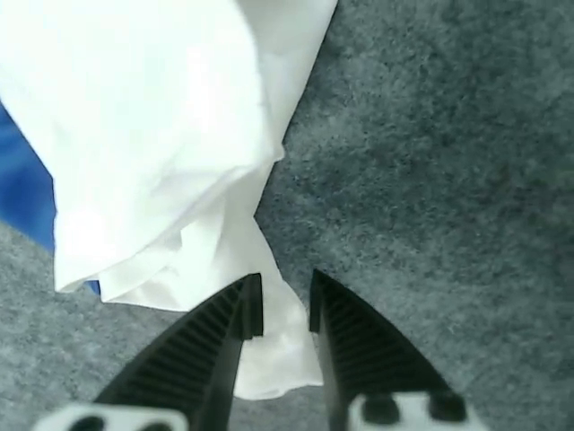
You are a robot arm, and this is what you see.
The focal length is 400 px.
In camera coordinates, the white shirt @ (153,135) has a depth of 0.093 m.
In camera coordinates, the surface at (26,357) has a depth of 0.182 m.
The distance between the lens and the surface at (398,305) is 0.173 m.
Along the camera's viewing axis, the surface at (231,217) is 0.143 m out.
